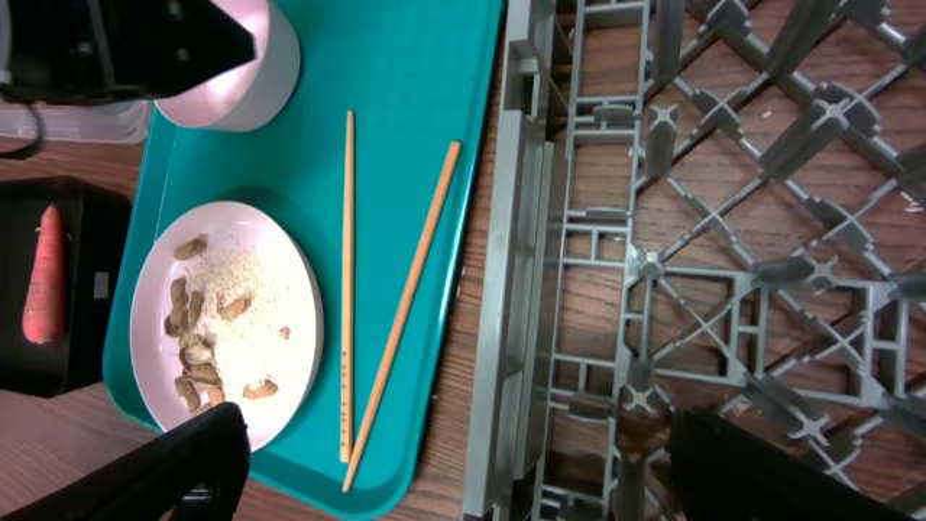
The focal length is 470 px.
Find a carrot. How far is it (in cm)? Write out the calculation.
Pixel: (44, 275)
Edge pixels: (43, 212), (43, 342)
Apparent size = 342 - 212 = 130 px
Physical size ≈ 12.4 cm
Depth = focal length * physical size / apparent size = 470 * 12.4 / 130 = 44.8 cm
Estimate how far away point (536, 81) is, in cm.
20.5
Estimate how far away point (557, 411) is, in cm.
26.5
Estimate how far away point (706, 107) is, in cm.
23.3
